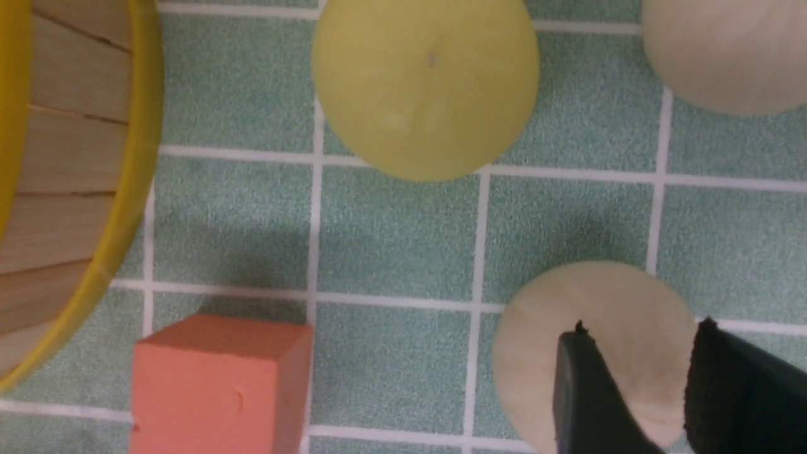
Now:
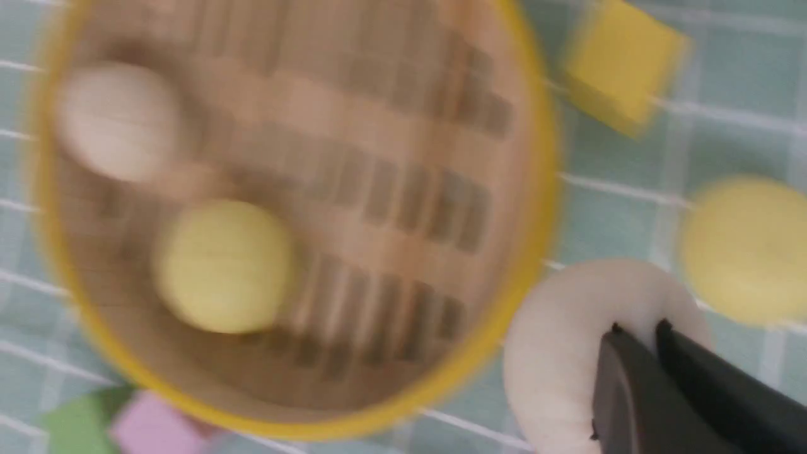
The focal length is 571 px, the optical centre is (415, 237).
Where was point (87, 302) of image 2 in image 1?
out of view
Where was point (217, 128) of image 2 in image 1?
out of view
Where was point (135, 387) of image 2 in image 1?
out of view
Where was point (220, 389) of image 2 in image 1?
out of view
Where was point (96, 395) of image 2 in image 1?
out of view
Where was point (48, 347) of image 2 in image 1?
out of view
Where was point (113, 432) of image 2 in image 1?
out of view
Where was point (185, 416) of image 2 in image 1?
out of view
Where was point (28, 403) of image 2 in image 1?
out of view
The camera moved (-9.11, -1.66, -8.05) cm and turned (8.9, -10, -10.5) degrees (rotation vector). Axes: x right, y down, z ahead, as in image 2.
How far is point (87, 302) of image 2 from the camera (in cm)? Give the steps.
Same point in image 1: out of view, so can't triangulate
Depth by eye ≈ 24.7 cm
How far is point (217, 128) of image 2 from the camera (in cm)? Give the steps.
Same point in image 1: out of view, so can't triangulate
Depth by eye ≈ 26.5 cm
